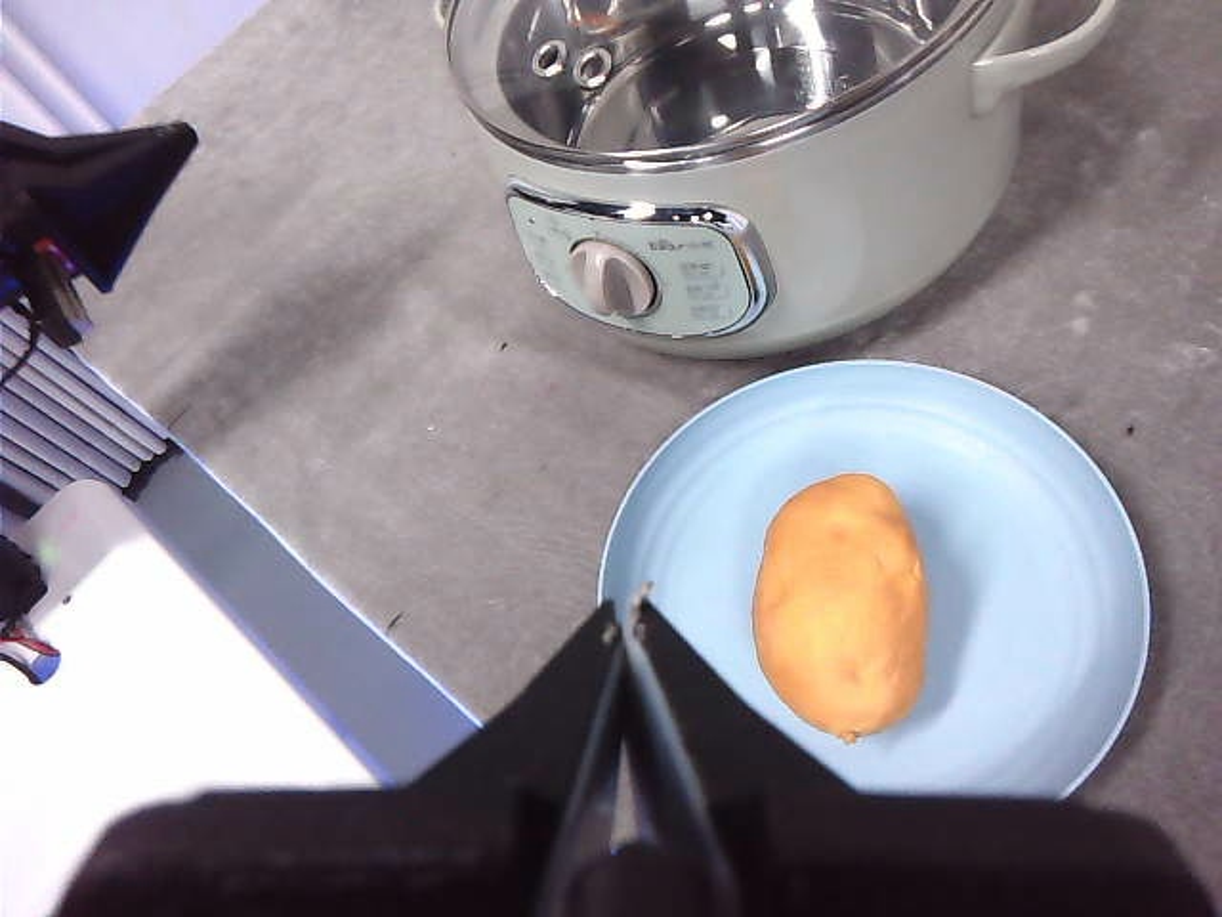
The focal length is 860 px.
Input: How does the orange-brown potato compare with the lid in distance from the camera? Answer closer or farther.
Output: Closer
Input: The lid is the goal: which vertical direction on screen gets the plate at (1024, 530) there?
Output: Up
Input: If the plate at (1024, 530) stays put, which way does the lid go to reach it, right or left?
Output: Right
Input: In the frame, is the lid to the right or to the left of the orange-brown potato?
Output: Left
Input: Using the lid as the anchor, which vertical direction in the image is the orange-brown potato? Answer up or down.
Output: Down
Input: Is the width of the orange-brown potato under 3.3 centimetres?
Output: No
